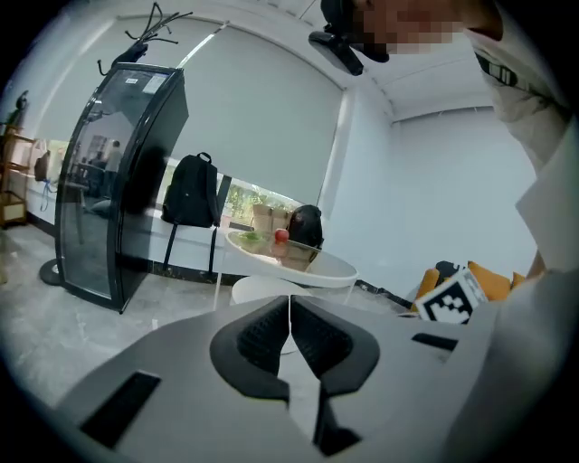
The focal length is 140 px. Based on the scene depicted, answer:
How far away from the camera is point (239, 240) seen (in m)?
0.520

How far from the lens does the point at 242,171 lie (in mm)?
1062

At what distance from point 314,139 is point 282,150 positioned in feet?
1.410

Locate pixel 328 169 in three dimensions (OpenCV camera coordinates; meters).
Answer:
(0.464, -0.672, 1.450)

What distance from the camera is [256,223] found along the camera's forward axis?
3.538 feet

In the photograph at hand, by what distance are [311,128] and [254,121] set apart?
628mm

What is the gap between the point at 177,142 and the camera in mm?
780

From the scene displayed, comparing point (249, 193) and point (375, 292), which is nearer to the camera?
point (249, 193)

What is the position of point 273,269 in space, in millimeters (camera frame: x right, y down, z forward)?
(-37, 105, 346)

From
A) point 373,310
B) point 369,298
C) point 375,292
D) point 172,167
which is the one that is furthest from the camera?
point 375,292

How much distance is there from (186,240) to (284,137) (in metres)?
1.205

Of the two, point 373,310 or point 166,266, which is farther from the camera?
point 373,310

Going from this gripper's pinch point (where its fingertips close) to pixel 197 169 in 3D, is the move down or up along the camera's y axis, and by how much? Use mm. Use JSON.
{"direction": "up", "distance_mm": 450}

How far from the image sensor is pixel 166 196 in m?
0.644

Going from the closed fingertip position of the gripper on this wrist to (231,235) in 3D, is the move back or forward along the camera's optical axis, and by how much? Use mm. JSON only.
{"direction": "forward", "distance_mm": 423}

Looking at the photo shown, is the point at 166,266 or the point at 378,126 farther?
the point at 378,126

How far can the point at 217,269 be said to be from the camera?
893 mm

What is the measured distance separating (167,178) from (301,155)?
3.920ft

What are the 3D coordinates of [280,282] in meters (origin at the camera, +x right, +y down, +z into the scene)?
(-0.045, 0.347, 0.848)

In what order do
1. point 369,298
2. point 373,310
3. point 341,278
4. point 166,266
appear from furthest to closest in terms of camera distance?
point 369,298, point 373,310, point 166,266, point 341,278

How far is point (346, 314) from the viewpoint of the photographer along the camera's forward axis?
0.072 meters

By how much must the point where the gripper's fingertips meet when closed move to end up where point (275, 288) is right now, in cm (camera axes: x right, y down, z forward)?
(-7.9, 29.1, 63.5)

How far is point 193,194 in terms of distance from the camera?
751 millimetres

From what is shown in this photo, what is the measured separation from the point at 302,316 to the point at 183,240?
3.155ft

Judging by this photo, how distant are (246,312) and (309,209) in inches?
44.33

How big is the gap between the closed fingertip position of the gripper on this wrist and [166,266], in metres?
0.908

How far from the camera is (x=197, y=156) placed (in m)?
0.783
